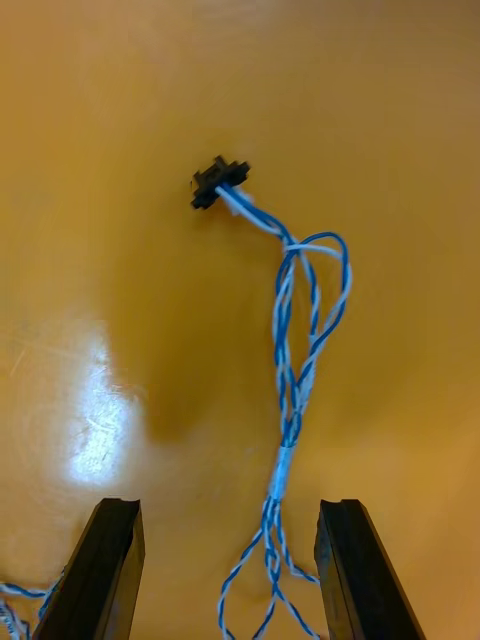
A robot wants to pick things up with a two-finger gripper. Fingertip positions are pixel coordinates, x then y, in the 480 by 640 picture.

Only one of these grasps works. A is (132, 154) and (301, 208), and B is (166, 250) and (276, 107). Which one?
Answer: B

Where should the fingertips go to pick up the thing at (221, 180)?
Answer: [[209, 259], [292, 152]]

